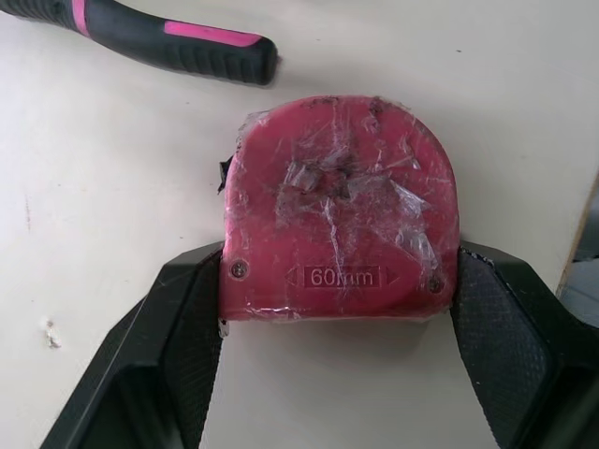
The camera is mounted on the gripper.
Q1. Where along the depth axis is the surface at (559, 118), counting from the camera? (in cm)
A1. It's roughly 10.8 cm from the lens.

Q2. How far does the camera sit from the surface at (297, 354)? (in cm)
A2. Close to 8.7 cm.

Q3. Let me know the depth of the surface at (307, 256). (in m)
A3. It's about 0.082 m away.

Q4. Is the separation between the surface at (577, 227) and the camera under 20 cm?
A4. Yes

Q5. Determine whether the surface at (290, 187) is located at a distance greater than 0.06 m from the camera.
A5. Yes

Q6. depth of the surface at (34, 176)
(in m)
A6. 0.106 m from the camera.

